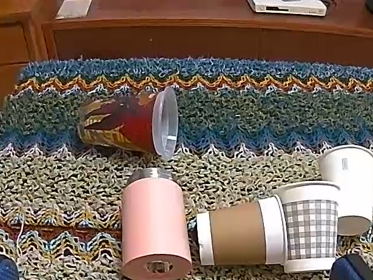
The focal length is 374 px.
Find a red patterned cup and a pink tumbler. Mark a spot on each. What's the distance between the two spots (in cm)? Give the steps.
Red patterned cup: pixel (130, 125), depth ≈ 43.2 cm
Pink tumbler: pixel (156, 232), depth ≈ 33.0 cm
Gap across the image ≈ 10.8 cm
Depth gap = 43.2 - 33.0 = 10.2 cm
Distance = √(gap across the image² + depth gap²) = √(10.8² + 10.2²) = 14.9 cm
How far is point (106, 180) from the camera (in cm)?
44.8
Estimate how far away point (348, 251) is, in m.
0.381
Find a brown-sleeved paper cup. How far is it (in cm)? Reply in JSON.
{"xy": [239, 231], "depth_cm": 33.8}
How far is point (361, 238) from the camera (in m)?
0.391
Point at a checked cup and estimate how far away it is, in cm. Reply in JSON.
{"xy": [312, 225], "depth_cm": 33.1}
